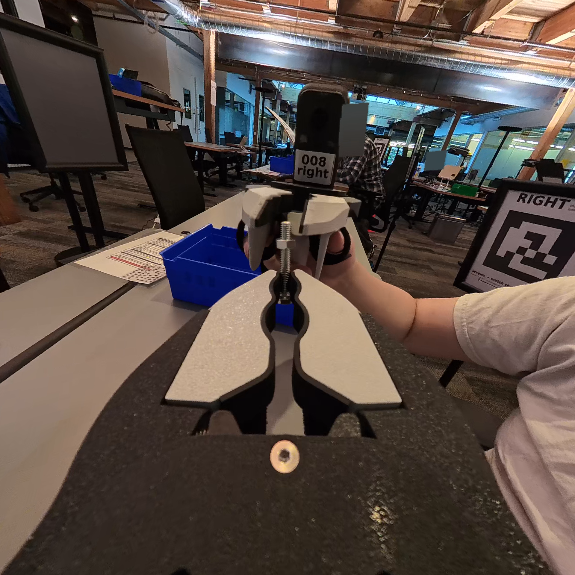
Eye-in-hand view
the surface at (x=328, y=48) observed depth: 439 centimeters
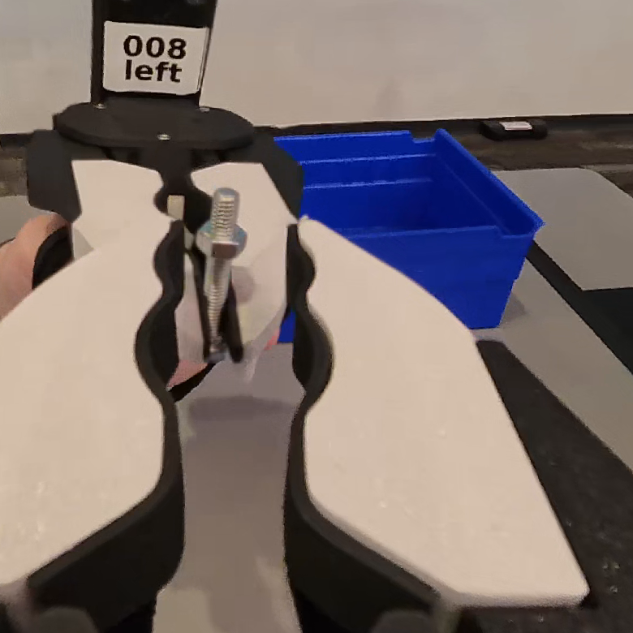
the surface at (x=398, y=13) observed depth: 281 centimeters
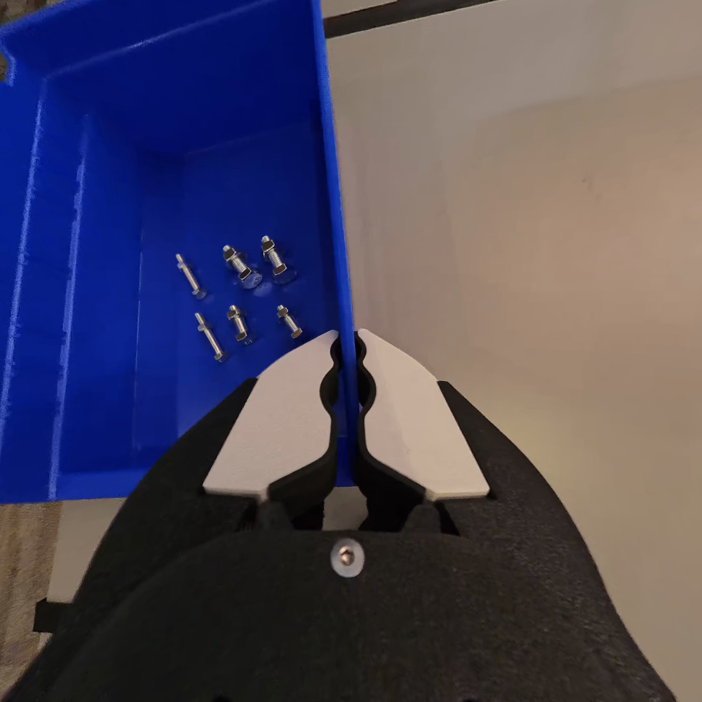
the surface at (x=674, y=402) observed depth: 17 centimeters
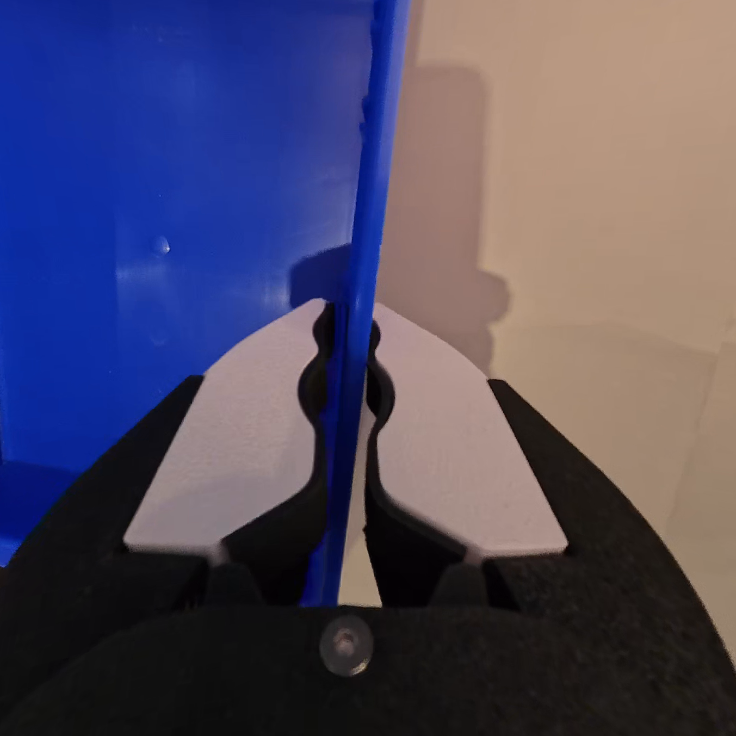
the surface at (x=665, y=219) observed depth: 18 centimeters
